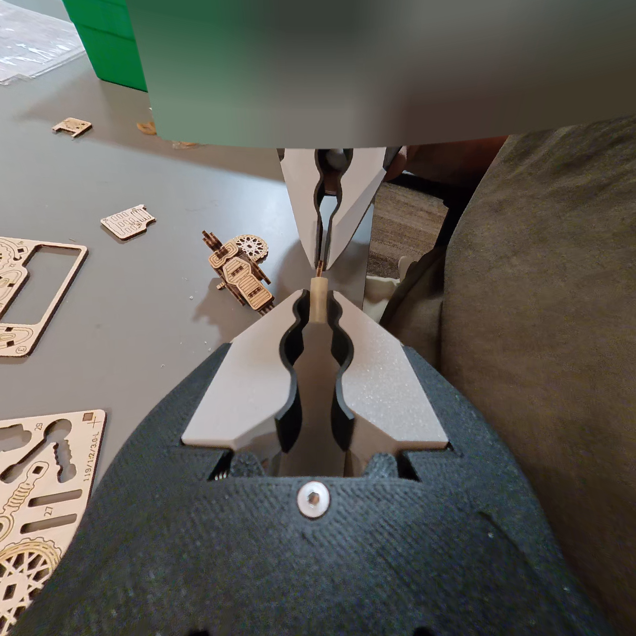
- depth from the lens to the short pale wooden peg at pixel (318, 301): 6 inches
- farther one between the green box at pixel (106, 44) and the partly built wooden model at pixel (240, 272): the green box
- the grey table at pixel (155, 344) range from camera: 7 inches
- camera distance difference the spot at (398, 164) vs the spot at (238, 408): 5 inches
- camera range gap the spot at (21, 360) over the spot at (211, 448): 4 inches
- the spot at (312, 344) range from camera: 8 inches
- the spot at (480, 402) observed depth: 5 inches
